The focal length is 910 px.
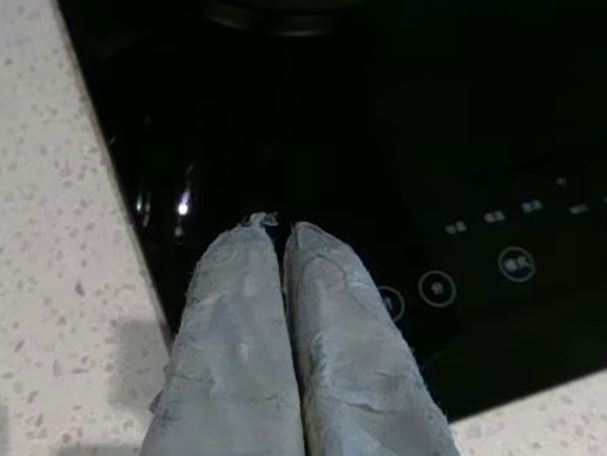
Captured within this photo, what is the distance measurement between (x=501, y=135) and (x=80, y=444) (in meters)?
0.189

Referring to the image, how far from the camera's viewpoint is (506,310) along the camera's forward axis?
12.64 inches

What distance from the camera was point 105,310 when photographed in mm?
288

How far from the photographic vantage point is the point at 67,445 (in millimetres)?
268

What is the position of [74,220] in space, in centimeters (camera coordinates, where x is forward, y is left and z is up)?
(29.7, 7.7, 0.2)

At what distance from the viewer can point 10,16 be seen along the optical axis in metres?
0.323

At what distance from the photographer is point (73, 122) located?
0.312 m

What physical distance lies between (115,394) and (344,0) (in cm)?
17.1

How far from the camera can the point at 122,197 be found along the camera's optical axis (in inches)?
12.05

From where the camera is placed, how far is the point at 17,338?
0.909 ft

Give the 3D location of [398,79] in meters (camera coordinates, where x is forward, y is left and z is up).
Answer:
(0.349, -0.033, 0.054)

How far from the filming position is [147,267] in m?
0.297

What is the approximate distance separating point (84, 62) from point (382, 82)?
109 millimetres

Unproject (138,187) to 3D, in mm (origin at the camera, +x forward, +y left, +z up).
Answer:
(305, 57, 14)

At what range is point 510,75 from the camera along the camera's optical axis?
1.187 feet
